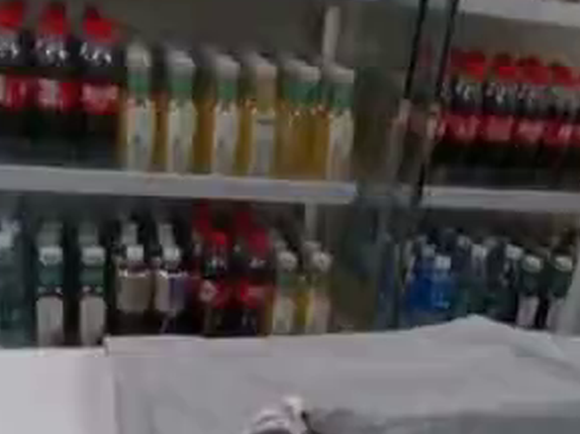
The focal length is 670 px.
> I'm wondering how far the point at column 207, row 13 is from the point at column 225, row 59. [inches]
approximately 12.5 inches
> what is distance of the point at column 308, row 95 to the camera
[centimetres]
approximately 121.4 centimetres
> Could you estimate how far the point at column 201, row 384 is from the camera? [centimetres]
approximately 39.1 centimetres
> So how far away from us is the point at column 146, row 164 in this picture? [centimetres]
approximately 115.5 centimetres
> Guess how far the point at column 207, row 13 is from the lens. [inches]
approximately 57.7 inches
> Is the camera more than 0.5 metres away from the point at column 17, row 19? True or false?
true
